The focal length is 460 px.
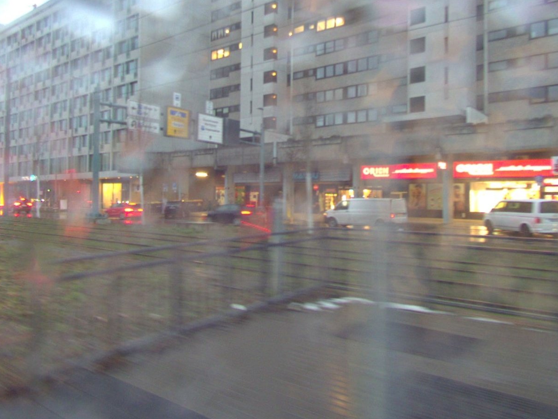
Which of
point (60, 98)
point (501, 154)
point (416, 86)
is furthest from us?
point (60, 98)

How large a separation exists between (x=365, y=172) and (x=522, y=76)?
55.6 feet

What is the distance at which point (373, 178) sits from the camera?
123 ft

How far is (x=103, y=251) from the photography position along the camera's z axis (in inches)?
472

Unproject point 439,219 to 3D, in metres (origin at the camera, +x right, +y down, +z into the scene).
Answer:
(13.39, 0.75, 40.14)

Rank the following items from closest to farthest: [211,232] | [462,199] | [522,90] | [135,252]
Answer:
[135,252], [211,232], [462,199], [522,90]

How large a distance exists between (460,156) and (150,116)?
23.6 metres

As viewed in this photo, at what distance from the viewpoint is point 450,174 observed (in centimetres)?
3442

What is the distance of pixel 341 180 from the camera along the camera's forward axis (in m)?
39.5

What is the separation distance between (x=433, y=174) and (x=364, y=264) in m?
26.0

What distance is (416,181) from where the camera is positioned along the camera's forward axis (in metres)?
41.1

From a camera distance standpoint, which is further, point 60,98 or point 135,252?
point 60,98

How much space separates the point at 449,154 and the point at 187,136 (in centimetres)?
1790

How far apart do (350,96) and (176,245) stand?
41.1 metres

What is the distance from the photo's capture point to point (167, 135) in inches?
1126

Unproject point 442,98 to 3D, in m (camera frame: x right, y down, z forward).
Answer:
(14.97, -9.94, 43.19)

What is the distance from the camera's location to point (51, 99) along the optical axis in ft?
228

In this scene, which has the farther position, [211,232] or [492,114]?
[492,114]

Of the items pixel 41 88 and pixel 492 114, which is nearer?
pixel 492 114

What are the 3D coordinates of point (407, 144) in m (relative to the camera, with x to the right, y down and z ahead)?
(9.28, -4.63, 34.30)

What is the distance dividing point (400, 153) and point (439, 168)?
3.02 meters

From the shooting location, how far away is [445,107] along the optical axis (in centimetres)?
4302

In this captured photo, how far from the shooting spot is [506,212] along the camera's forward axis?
2621 centimetres
